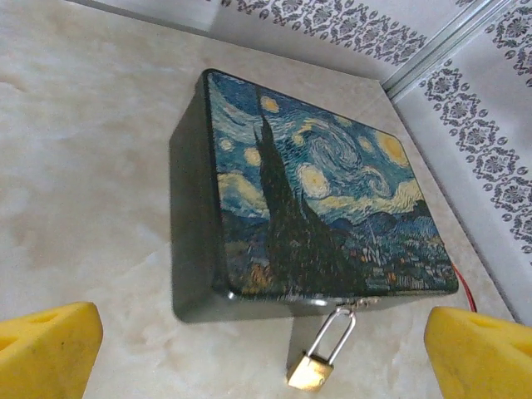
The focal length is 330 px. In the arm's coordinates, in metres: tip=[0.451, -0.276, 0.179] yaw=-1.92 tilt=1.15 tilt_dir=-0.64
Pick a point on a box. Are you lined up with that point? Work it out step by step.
Box: pixel (316, 209)
Spot straight below the gripper: (123, 378)
Gap right in the image ≈ 0.089 m
Gap up in the image ≈ 0.109 m
Image right, in the arm's axes = (cos(yaw), sin(yaw)) = (cos(-1.92), sin(-1.92)) = (-0.342, -0.940)
Image up, in the arm's axes = (-sin(yaw), cos(yaw)) = (0.940, -0.342)
Move = gap right · image right + gap up · image up = 0.089 · (-0.342, -0.940) + 0.109 · (0.940, -0.342) = (0.072, -0.121) m
Target = tip + move = (0.451, -0.276) + (0.072, -0.121) = (0.523, -0.397) m
Distance to move = √(0.072² + (-0.121)²) = 0.141 m
Lined up (within 0.02 m)? 0.141 ≥ 0.02, so no
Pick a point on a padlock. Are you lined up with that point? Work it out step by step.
Padlock: pixel (312, 371)
Spot straight below the gripper: (123, 378)
Gap right in the image ≈ 0.134 m
Gap up in the image ≈ 0.013 m
Image right, in the arm's axes = (cos(yaw), sin(yaw)) = (cos(-1.92), sin(-1.92)) = (-0.342, -0.940)
Image up, in the arm's axes = (-sin(yaw), cos(yaw)) = (0.940, -0.342)
Move = gap right · image right + gap up · image up = 0.134 · (-0.342, -0.940) + 0.013 · (0.940, -0.342) = (-0.034, -0.130) m
Target = tip + move = (0.451, -0.276) + (-0.034, -0.130) = (0.417, -0.406) m
Distance to move = √((-0.034)² + (-0.130)²) = 0.134 m
Lined up (within 0.02 m)? 0.134 ≥ 0.02, so no
